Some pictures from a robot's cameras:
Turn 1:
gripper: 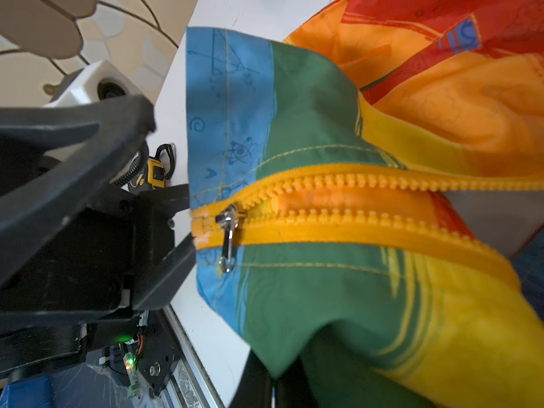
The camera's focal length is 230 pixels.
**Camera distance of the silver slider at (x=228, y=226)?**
8.2 cm

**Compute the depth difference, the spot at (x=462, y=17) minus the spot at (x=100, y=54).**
-28.2 cm

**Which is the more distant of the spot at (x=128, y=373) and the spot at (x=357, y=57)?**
the spot at (x=128, y=373)

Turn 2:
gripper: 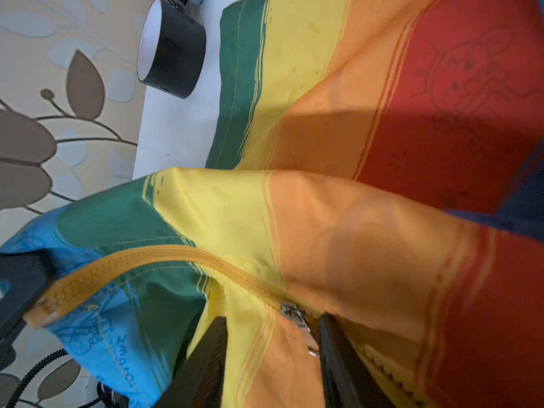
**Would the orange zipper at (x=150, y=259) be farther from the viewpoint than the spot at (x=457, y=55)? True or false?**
true

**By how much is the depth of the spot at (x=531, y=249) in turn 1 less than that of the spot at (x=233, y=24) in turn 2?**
8.8 cm

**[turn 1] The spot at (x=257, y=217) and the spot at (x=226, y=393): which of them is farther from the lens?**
the spot at (x=226, y=393)

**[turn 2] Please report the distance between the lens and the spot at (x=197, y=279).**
15.9 cm

